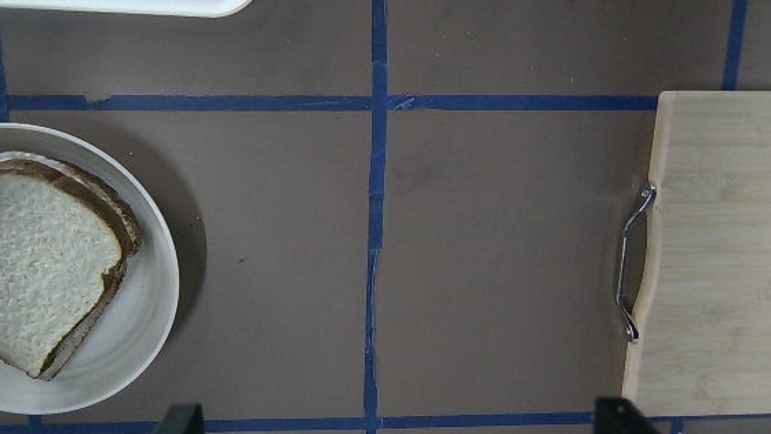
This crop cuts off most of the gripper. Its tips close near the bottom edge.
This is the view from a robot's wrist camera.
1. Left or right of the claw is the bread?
Left.
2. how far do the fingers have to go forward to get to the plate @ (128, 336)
27.7 cm.
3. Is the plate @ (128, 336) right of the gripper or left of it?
Left.
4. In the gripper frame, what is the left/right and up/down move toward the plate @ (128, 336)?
16.4 cm to the left; 7.9 cm down.
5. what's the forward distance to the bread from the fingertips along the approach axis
23.5 cm.
